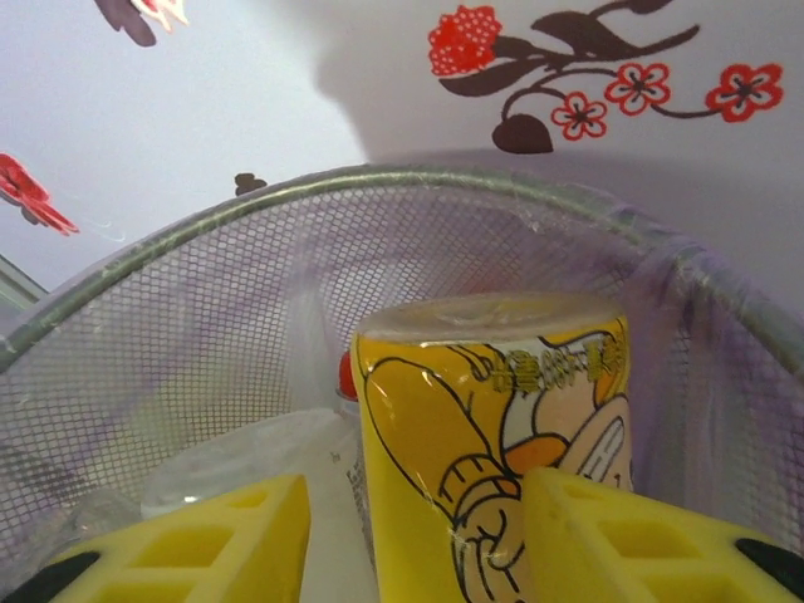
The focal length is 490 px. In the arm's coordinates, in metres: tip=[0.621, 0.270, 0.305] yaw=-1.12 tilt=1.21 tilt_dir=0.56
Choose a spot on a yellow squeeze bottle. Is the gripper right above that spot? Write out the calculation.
Yellow squeeze bottle: pixel (490, 402)
Where the gripper would land: (414, 494)
Offset right in the image: about 0.018 m
Offset up in the image: about 0.011 m
Image right, in the arm's axes = (cos(yaw), sin(yaw)) = (cos(-1.12), sin(-1.12)) = (0.436, -0.900)
Image up, in the arm's axes = (-sin(yaw), cos(yaw)) = (0.900, 0.436)
Move = offset right * image right + offset up * image up = 0.018 * (0.436, -0.900) + 0.011 * (0.900, 0.436) = (0.018, -0.011) m
Goal = tip + move = (0.621, 0.270) + (0.018, -0.011) = (0.639, 0.259) m
Length of the move = sqrt(0.018^2 + (-0.011)^2) = 0.021 m
Lined up (within 0.02 m)? 0.021 >= 0.02, so no
